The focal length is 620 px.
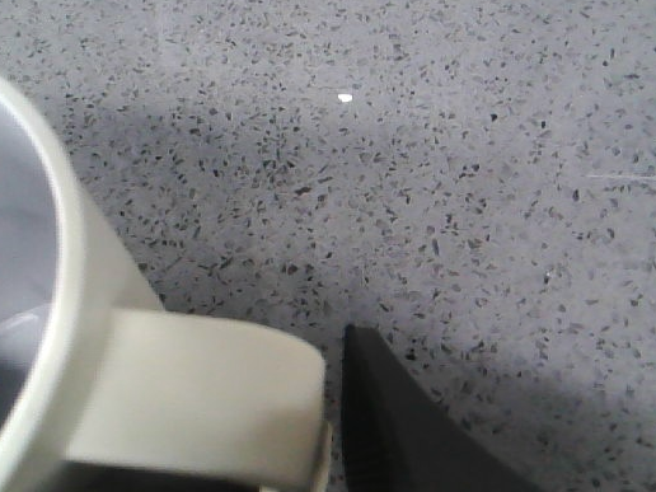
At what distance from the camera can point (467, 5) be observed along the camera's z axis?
0.718 feet

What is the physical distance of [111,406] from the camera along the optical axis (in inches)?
2.60

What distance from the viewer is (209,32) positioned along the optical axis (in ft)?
0.71

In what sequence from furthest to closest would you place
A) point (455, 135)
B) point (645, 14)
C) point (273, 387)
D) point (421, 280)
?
point (645, 14)
point (455, 135)
point (421, 280)
point (273, 387)

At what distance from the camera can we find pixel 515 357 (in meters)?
0.16

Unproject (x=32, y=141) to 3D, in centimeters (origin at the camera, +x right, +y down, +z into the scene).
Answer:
(-3.6, -1.3, 7.6)

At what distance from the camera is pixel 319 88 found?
0.20 meters

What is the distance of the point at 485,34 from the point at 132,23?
0.403 ft

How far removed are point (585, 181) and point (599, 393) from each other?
6.2 cm

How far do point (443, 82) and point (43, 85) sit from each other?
0.435 feet

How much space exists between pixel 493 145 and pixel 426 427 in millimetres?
130

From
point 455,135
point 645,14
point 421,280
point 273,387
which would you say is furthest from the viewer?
point 645,14

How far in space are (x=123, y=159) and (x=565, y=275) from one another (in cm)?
13.4

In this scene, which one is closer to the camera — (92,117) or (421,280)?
(421,280)

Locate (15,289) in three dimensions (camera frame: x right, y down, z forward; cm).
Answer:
(-7.6, 1.1, 15.1)

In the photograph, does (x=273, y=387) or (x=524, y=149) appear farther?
(x=524, y=149)

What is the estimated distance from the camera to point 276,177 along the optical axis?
0.19 metres

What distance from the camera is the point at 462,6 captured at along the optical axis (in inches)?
8.60

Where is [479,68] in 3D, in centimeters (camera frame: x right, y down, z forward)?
(5.0, -5.8, 20.6)

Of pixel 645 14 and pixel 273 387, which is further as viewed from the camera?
pixel 645 14

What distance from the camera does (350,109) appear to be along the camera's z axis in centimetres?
20.0

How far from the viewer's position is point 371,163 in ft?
0.62

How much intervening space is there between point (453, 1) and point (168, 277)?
0.14 metres
